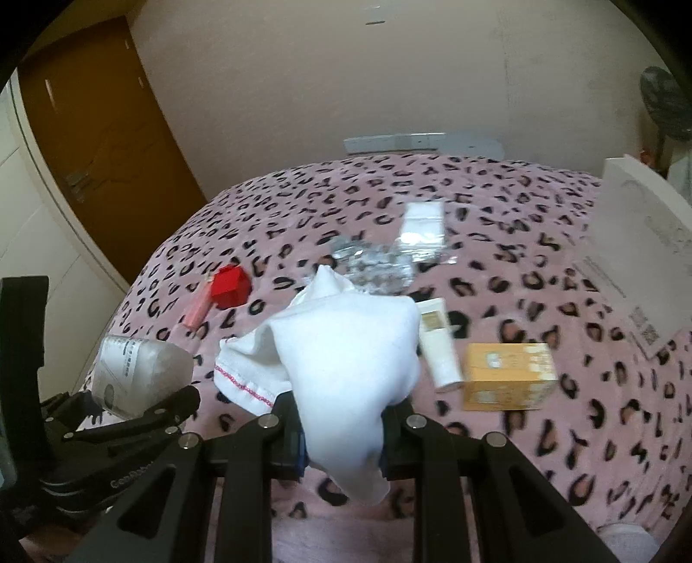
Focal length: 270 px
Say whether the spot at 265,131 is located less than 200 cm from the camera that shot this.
Yes.
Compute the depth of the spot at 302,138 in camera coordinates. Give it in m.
About 1.234 m.
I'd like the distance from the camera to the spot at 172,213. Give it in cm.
I'd say 147.8 cm.
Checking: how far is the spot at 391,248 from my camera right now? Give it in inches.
Depth: 13.2 in.
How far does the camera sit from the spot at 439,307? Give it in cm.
I'd say 28.0 cm.
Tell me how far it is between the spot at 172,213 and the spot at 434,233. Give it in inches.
Close to 70.0 in.
